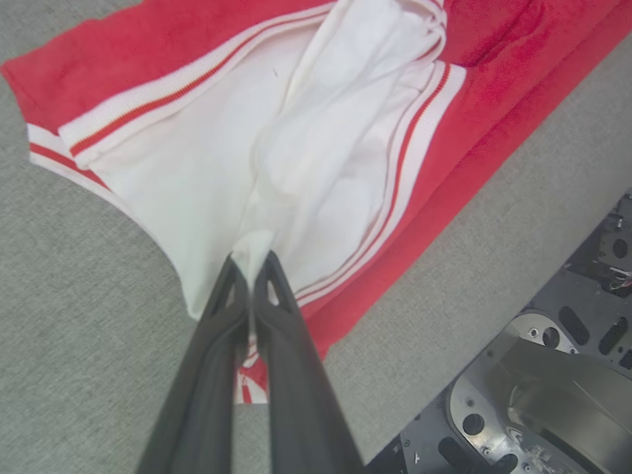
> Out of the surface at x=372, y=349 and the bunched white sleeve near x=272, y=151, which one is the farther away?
surface at x=372, y=349
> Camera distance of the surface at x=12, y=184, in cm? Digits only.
13.7
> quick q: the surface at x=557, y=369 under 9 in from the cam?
No
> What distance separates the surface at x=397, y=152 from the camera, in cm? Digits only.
17.3
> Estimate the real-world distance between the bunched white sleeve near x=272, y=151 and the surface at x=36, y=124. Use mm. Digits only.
106
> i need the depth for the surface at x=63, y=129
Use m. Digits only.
0.138
